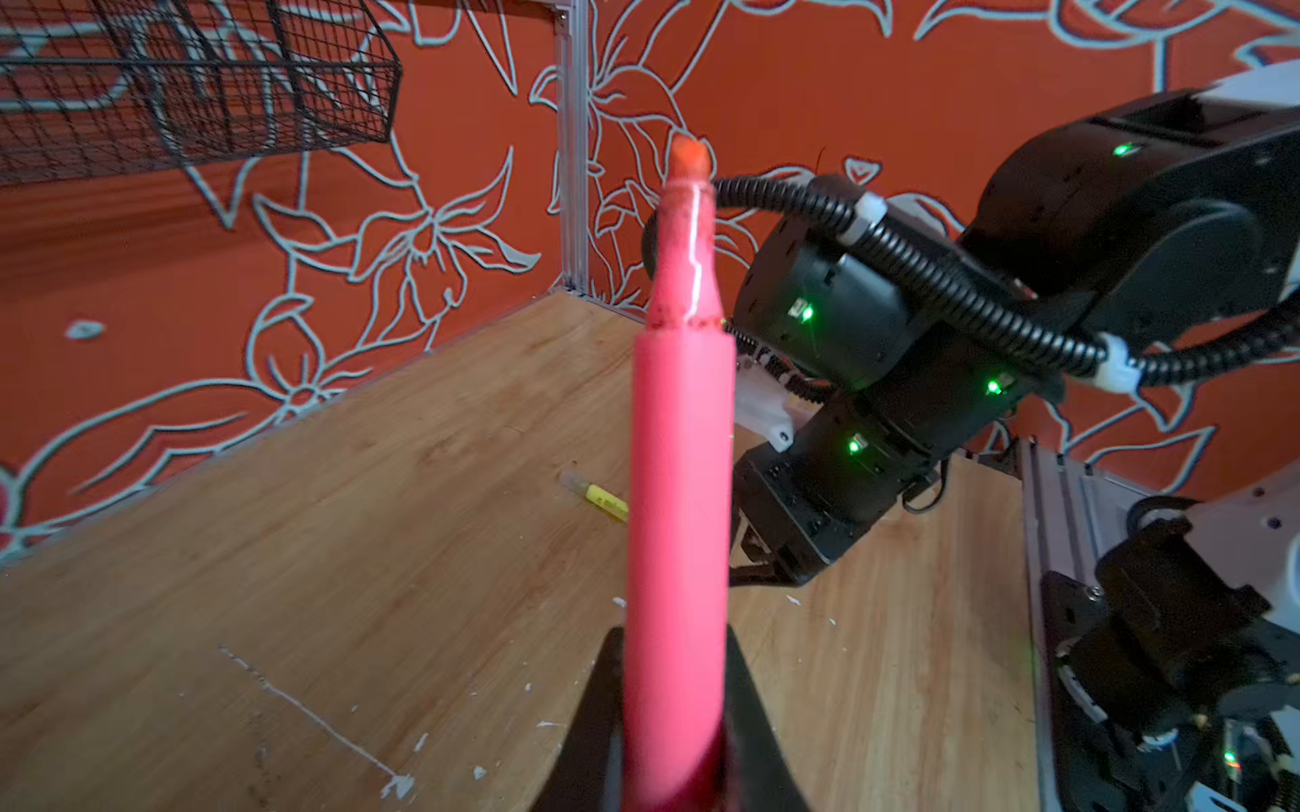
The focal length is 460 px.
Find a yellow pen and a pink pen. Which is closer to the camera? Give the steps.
Yellow pen: at (571, 480), depth ≈ 46.2 cm
Pink pen: at (683, 367), depth ≈ 6.2 cm
Comparison: 6.2 < 46.2
Closer to the camera: pink pen
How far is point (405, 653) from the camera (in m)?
0.331
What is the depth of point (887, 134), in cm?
52.5
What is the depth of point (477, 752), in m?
0.291
